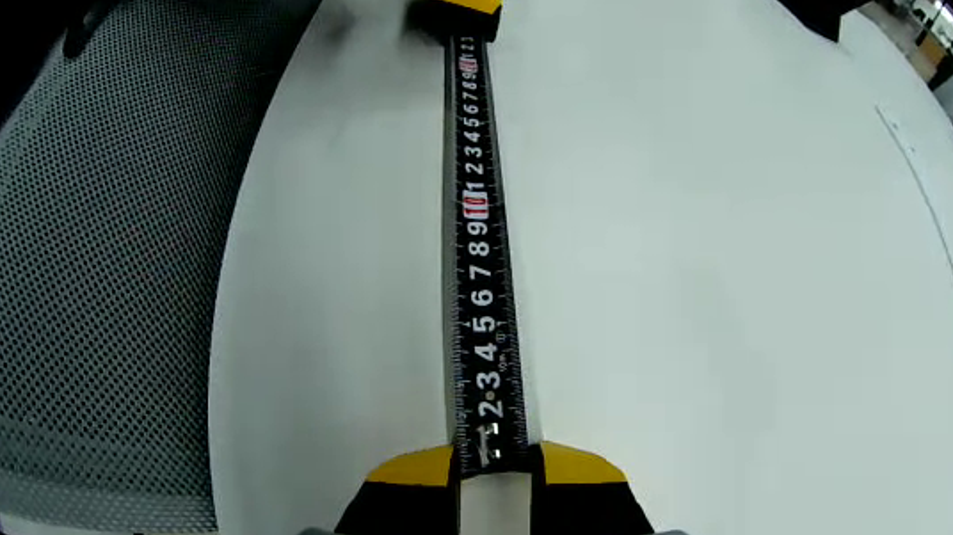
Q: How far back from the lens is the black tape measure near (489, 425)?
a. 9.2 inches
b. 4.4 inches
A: b
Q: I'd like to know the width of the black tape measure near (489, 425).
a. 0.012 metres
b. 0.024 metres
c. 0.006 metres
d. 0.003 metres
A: b
